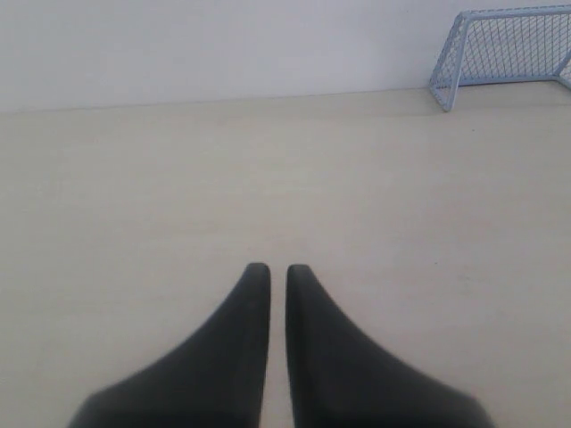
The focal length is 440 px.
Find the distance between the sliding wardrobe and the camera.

not in view

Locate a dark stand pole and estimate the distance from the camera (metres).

no dark stand pole visible

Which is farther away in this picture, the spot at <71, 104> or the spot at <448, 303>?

the spot at <71, 104>

